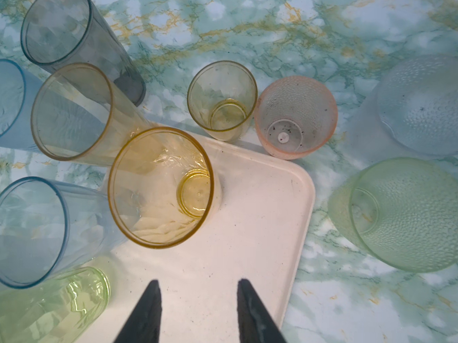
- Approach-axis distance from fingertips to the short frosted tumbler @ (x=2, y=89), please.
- 0.205 metres
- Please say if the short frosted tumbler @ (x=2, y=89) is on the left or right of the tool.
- left
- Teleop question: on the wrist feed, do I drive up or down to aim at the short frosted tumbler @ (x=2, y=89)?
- up
